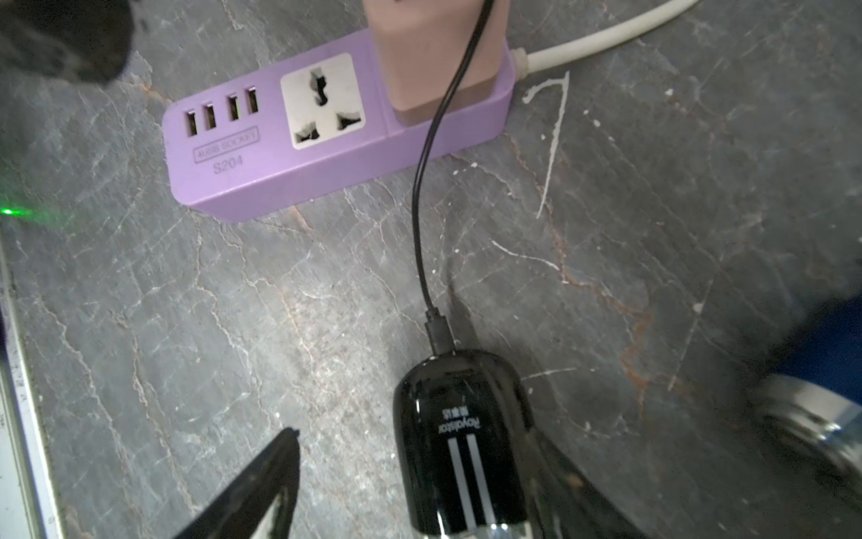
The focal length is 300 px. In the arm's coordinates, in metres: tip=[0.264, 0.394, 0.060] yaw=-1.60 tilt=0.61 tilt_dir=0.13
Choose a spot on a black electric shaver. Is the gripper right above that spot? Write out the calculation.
Black electric shaver: at (459, 421)
Spot straight below the gripper: (422, 421)
Offset right in the picture: about 0.014 m
Offset up in the picture: about 0.001 m
Picture right, in the arm's axes = (cos(yaw), sin(yaw)) = (cos(-1.60), sin(-1.60)) = (-0.029, -1.000)
Picture up, in the arm's axes = (-sin(yaw), cos(yaw)) = (1.000, -0.029)
Move = offset right * picture right + offset up * picture up = 0.014 * (-0.029, -1.000) + 0.001 * (1.000, -0.029) = (0.001, -0.014) m
Target = tip + move = (0.264, 0.394) + (0.001, -0.014) = (0.265, 0.380) m
Distance to move = sqrt(0.001^2 + (-0.014)^2) = 0.014 m
Lined up (within 0.02 m)? 0.014 < 0.02, so yes
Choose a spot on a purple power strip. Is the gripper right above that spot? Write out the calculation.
Purple power strip: at (261, 178)
Spot straight below the gripper: (422, 421)
Offset right in the picture: about -0.071 m
Offset up in the picture: about 0.092 m
Picture right, in the arm's axes = (cos(yaw), sin(yaw)) = (cos(-1.60), sin(-1.60)) = (-0.029, -1.000)
Picture up, in the arm's axes = (-sin(yaw), cos(yaw)) = (1.000, -0.029)
Move = offset right * picture right + offset up * picture up = -0.071 * (-0.029, -1.000) + 0.092 * (1.000, -0.029) = (0.094, 0.068) m
Target = tip + move = (0.264, 0.394) + (0.094, 0.068) = (0.358, 0.462) m
Distance to move = sqrt(0.094^2 + 0.068^2) = 0.116 m
Lined up (within 0.02 m)? 0.116 >= 0.02, so no
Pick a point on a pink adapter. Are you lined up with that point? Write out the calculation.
Pink adapter: at (409, 57)
Spot straight below the gripper: (422, 421)
Offset right in the picture: about -0.001 m
Offset up in the picture: about 0.110 m
Picture right, in the arm's axes = (cos(yaw), sin(yaw)) = (cos(-1.60), sin(-1.60)) = (-0.029, -1.000)
Picture up, in the arm's axes = (-sin(yaw), cos(yaw)) = (1.000, -0.029)
Move = offset right * picture right + offset up * picture up = -0.001 * (-0.029, -1.000) + 0.110 * (1.000, -0.029) = (0.110, -0.002) m
Target = tip + move = (0.264, 0.394) + (0.110, -0.002) = (0.374, 0.392) m
Distance to move = sqrt(0.110^2 + (-0.002)^2) = 0.110 m
Lined up (within 0.02 m)? 0.110 >= 0.02, so no
